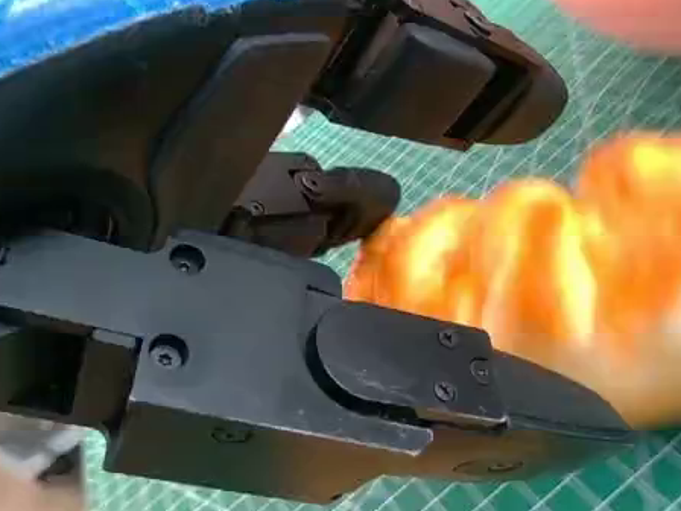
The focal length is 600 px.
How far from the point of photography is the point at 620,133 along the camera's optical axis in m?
0.214

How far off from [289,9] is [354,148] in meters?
0.258

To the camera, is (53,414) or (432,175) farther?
(432,175)

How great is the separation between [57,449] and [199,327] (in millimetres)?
1712

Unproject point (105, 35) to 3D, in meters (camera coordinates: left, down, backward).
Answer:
(0.022, -0.020, -0.055)

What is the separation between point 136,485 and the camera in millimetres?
224

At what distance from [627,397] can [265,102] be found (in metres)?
0.083

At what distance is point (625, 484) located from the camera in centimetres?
12.8

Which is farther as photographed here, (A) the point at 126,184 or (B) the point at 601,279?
(B) the point at 601,279

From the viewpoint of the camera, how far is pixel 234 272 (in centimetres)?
7.4

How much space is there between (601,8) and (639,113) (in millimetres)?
65

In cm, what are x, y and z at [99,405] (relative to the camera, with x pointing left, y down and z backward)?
(2.9, 1.8, -6.8)

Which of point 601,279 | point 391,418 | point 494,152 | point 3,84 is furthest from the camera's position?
point 494,152

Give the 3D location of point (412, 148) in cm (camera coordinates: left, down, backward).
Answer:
(-3.4, -5.0, -28.7)

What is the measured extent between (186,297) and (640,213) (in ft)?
0.270

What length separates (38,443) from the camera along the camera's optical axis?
1.503m

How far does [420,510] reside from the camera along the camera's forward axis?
0.151m

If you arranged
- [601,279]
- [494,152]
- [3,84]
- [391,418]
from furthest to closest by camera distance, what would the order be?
[494,152] → [601,279] → [391,418] → [3,84]

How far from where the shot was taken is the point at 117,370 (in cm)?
6.4

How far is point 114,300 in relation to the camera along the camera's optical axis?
63 mm

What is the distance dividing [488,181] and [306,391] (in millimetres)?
185

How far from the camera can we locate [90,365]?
2.50 inches

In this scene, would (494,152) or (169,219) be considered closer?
(169,219)
